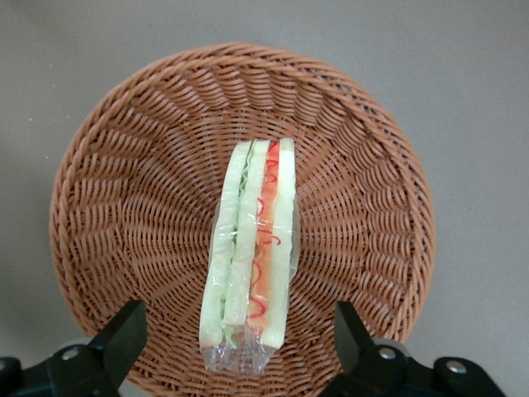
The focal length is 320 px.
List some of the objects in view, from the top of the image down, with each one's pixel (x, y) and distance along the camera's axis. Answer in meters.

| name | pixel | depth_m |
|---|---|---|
| brown wicker basket | [135, 193] | 0.284 |
| wrapped sandwich | [254, 252] | 0.189 |

